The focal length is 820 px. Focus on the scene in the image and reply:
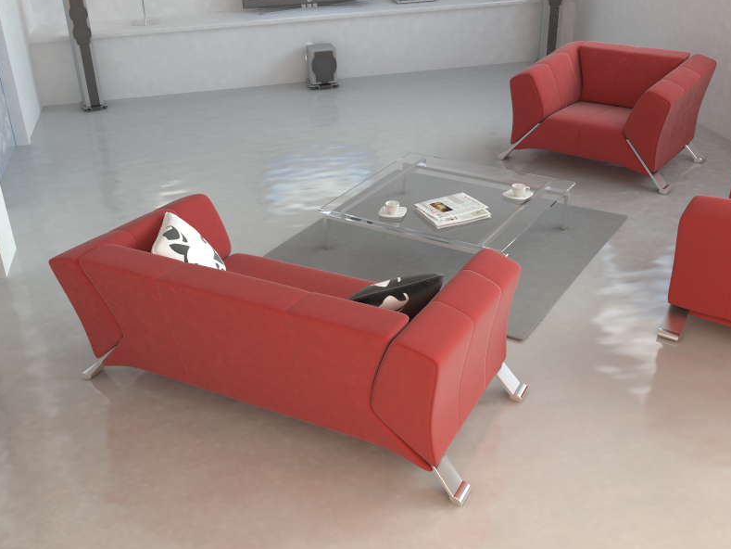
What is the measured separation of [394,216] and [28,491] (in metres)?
2.41

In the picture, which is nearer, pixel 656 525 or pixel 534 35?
pixel 656 525

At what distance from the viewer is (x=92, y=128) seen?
23.9ft

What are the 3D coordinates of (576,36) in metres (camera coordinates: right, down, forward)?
(2.22, -2.50, 8.78)

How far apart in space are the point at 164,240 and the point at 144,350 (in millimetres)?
482

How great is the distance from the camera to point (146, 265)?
3275 millimetres

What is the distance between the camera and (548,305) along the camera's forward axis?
14.3 ft

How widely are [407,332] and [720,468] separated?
1428 mm

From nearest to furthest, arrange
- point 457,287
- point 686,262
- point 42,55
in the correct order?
point 457,287 → point 686,262 → point 42,55

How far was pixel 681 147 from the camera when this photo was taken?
5.97 meters

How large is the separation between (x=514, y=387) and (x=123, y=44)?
582cm

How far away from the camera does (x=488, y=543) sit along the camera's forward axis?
2919mm

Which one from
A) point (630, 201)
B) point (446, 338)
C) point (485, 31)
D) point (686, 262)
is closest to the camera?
point (446, 338)

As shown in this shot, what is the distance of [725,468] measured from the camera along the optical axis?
324 centimetres

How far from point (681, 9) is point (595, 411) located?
4.66 meters

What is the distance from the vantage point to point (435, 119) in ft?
23.7

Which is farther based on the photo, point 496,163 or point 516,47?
point 516,47

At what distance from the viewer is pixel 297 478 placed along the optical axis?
3235mm

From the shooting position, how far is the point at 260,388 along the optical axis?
3.29 m

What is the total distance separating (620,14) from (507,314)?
17.6 ft

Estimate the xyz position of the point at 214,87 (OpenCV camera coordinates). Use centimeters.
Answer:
(-152, -188, 825)

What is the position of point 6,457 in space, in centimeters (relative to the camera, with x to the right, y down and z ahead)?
(-150, 76, 337)
